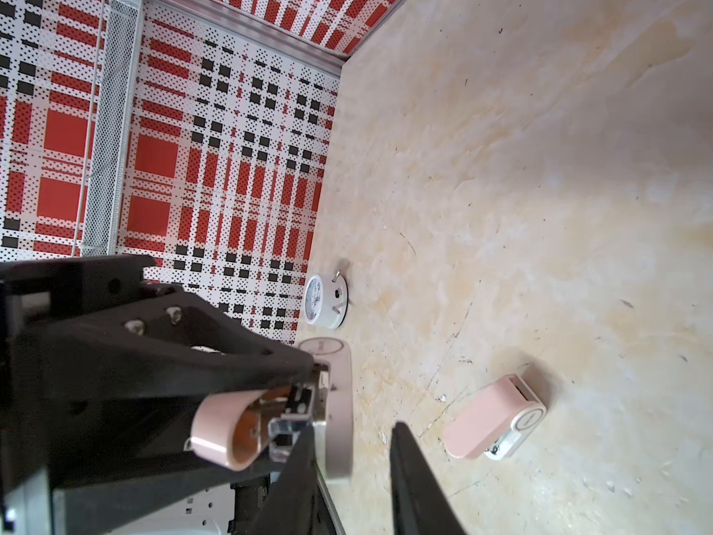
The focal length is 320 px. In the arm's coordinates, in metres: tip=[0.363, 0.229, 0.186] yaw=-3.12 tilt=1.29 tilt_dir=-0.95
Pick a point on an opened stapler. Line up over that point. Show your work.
Opened stapler: pixel (226, 430)
Going straight down, the gripper lands at: (651, 434)
Gap right in the image ≈ -0.019 m
Gap up in the image ≈ 0.003 m
Image right, in the arm's axes = (cos(yaw), sin(yaw)) = (cos(-3.12), sin(-3.12)) = (-1.000, -0.022)
Image up, in the arm's axes = (-sin(yaw), cos(yaw)) = (0.022, -1.000)
Move = gap right · image right + gap up · image up = -0.019 · (-1.000, -0.022) + 0.003 · (0.022, -1.000) = (0.019, -0.003) m
Target = tip + move = (0.363, 0.229) + (0.019, -0.003) = (0.382, 0.226) m
Length of the move = √(0.019² + (-0.003)²) = 0.019 m
Lined up before the move (within 0.02 m)? 0.019 < 0.02, so yes
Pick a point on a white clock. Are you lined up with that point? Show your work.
White clock: pixel (326, 300)
Going straight down, the gripper lands at: (651, 434)
Gap right in the image ≈ -0.353 m
Gap up in the image ≈ 0.175 m
Image right, in the arm's axes = (cos(yaw), sin(yaw)) = (cos(-3.12), sin(-3.12)) = (-1.000, -0.022)
Image up, in the arm's axes = (-sin(yaw), cos(yaw)) = (0.022, -1.000)
Move = gap right · image right + gap up · image up = -0.353 · (-1.000, -0.022) + 0.175 · (0.022, -1.000) = (0.357, -0.167) m
Target = tip + move = (0.363, 0.229) + (0.357, -0.167) = (0.720, 0.062) m
Length of the move = √(0.357² + (-0.167)²) = 0.394 m
Lined up (within 0.02 m)? 0.394 ≥ 0.02, so no
